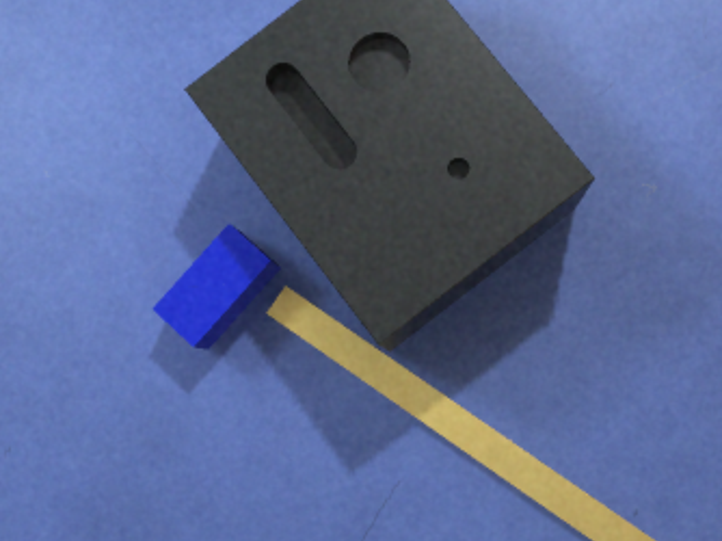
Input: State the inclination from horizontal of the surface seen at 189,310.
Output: 0 degrees
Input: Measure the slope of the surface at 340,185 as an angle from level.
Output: 0 degrees
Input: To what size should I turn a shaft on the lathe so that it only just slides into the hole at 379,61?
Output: 2.4 centimetres
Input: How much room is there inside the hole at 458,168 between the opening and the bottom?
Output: 0.7 centimetres
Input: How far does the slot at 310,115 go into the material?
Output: 1.1 centimetres
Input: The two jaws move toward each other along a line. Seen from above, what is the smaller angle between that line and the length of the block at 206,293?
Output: 49 degrees
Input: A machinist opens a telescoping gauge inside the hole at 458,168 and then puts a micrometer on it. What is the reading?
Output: 0.8 centimetres
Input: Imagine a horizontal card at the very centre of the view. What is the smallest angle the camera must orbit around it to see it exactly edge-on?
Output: 81 degrees
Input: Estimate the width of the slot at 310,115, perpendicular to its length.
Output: 1.3 centimetres
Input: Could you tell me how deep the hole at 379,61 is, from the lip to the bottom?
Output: 0.7 centimetres
